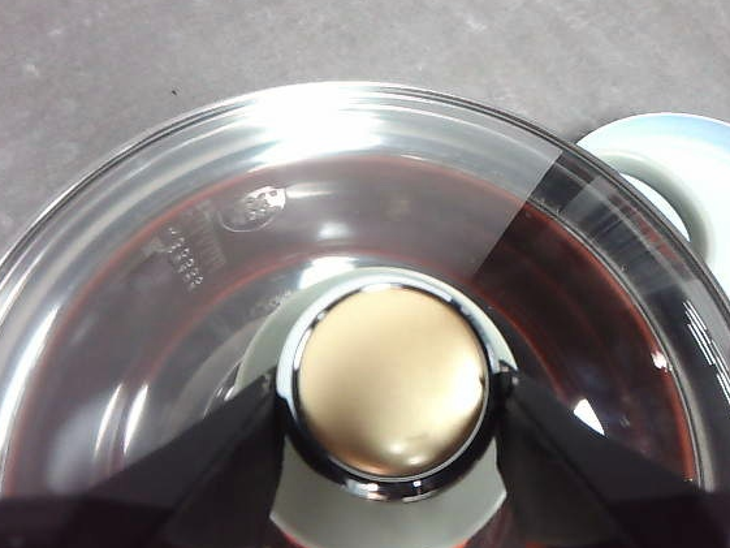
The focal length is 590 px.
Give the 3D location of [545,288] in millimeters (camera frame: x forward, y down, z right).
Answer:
(208, 5, 65)

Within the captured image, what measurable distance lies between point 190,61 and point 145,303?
0.780ft

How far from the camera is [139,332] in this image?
0.208 meters

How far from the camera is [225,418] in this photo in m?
0.105

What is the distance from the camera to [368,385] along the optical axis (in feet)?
0.351

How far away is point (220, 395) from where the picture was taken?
0.701 ft

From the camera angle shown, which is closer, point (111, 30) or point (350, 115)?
point (350, 115)

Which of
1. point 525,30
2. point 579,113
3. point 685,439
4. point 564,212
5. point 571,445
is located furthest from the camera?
point 525,30

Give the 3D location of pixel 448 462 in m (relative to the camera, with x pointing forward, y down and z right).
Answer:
(0.103, 0.033, 0.015)

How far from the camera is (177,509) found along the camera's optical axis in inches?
3.02

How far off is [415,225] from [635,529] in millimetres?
161

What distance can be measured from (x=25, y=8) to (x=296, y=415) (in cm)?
41.5

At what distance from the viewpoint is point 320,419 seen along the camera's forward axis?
105 millimetres

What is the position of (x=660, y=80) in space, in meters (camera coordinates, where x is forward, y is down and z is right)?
(0.405, -0.136, 0.207)

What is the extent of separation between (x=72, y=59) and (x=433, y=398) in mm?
379

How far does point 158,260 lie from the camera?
0.680 feet

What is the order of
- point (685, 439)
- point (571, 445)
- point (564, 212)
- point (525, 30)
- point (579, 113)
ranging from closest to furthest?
point (571, 445), point (685, 439), point (564, 212), point (579, 113), point (525, 30)

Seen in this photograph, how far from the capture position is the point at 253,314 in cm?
22.0

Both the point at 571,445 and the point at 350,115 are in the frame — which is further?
the point at 350,115

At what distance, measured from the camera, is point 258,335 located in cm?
14.2

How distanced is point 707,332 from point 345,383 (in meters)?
0.135

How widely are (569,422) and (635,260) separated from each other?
114 mm

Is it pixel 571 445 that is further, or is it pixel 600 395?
pixel 600 395
